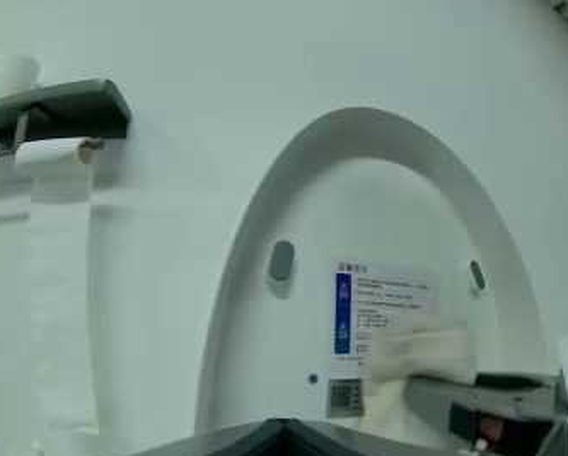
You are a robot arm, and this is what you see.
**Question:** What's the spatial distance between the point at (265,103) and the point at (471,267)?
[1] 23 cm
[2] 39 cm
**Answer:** 2

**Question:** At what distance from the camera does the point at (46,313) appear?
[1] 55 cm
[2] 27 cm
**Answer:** 2

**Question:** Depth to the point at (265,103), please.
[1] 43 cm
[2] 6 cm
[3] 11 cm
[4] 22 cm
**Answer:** 1

